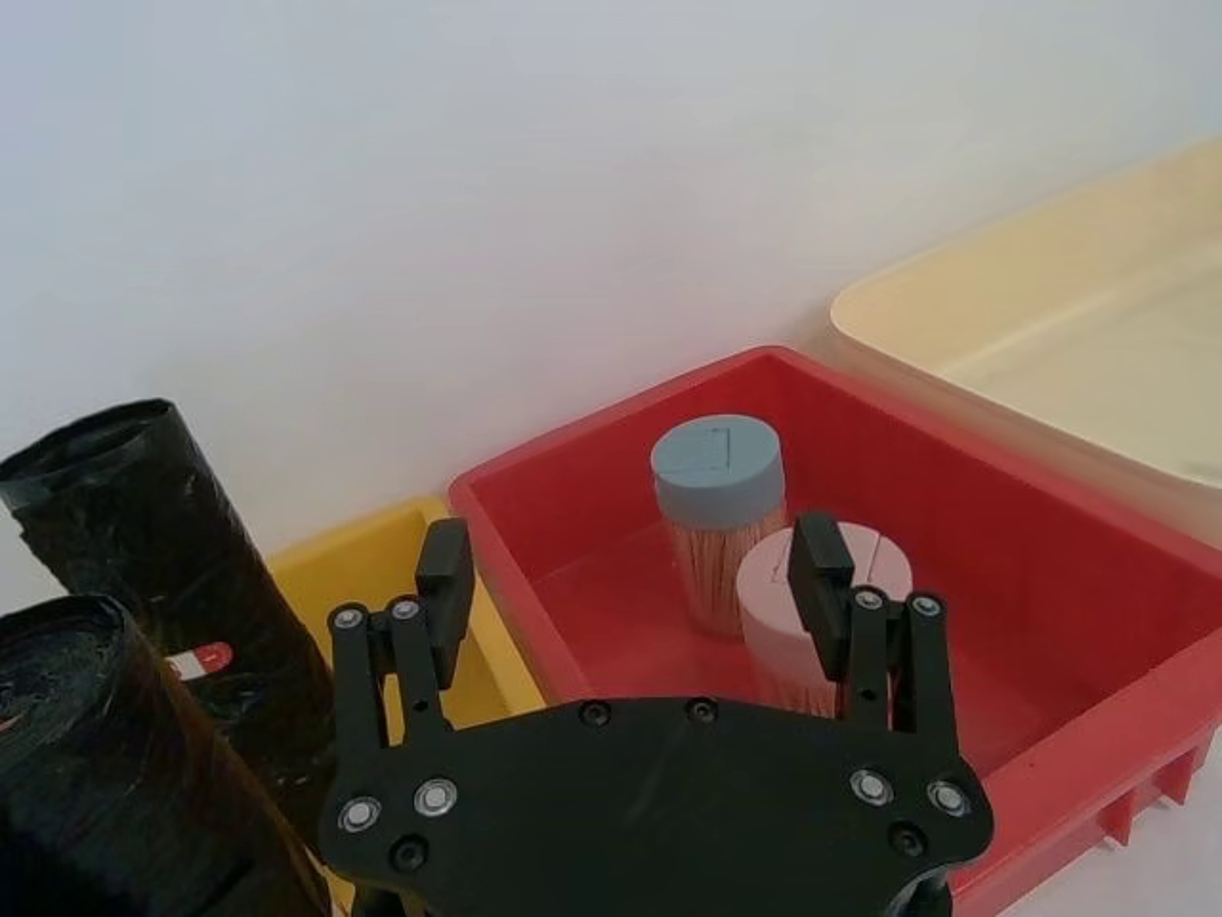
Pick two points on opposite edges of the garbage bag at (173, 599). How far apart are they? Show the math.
Actual span ≈ 15.5 cm
Edges: (70, 425), (312, 832)
Span in pixels = sqrt((312 - 70)^2 + (832 - 425)^2) = 474 px
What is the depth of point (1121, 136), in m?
0.49
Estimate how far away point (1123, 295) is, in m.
0.46
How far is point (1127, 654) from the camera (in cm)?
23.0
